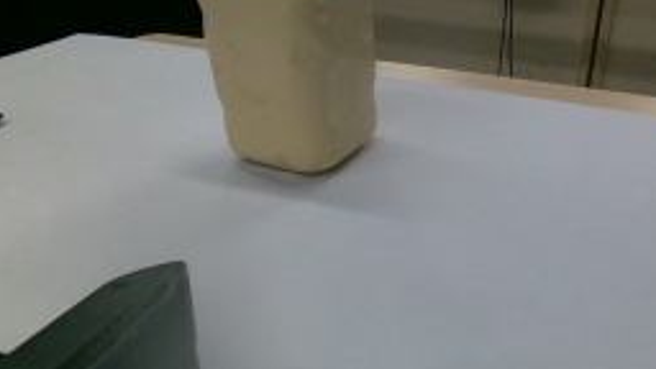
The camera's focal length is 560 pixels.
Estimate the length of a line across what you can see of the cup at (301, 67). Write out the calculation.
Actual span ≈ 9.7 cm
Edges: (215, 74), (376, 62)
Span in the image = sqrt((376 - 215)^2 + (74 - 62)^2) = 161 px
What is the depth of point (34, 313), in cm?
24.8
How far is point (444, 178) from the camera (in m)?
0.345
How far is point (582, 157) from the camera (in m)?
0.366
